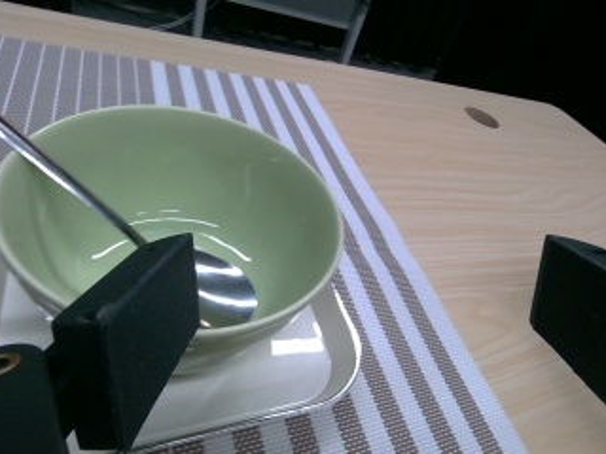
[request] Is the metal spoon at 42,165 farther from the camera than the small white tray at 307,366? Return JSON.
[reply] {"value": false}
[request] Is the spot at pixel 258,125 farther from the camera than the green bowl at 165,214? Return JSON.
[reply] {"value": true}
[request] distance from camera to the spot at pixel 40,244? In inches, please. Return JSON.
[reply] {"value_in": 6.0}
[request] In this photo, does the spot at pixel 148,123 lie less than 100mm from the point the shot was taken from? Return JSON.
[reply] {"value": false}
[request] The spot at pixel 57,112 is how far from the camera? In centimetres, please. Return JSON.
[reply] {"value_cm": 27.3}
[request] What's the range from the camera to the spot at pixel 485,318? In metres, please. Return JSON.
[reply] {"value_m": 0.251}
